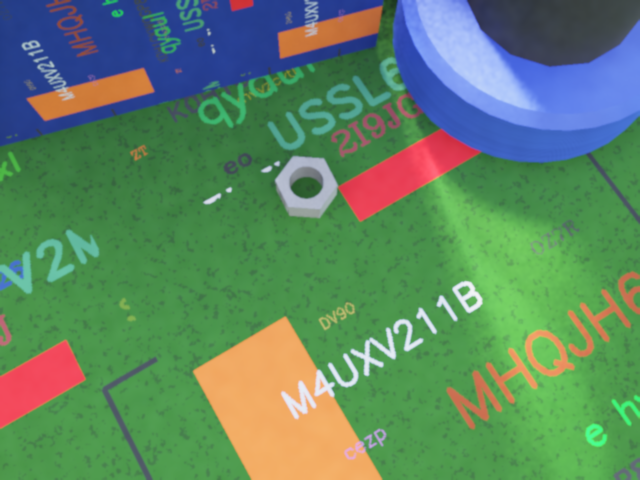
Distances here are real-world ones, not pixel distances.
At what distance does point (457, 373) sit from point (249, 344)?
0.237ft

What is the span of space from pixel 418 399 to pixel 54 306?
13.0 cm

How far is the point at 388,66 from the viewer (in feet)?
0.874

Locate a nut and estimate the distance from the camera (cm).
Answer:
(306,170), 24.7 cm

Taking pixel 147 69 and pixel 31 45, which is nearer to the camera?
pixel 31 45

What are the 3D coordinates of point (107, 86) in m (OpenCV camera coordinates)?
(-0.075, -0.054, 0.239)

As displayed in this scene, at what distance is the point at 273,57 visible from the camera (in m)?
0.253

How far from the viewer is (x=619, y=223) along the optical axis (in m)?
0.249

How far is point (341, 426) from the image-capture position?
228mm

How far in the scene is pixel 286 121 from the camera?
0.851ft

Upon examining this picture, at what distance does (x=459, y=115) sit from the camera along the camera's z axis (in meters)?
0.238

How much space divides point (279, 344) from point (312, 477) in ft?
0.148

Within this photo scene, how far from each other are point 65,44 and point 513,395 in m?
0.185

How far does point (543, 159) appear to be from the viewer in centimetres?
24.9

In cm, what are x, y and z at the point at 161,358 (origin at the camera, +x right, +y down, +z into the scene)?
(-5.4, 4.1, 23.4)

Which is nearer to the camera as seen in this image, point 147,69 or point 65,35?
point 65,35

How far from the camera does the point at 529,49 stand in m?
0.223

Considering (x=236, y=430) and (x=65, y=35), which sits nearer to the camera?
(x=65, y=35)
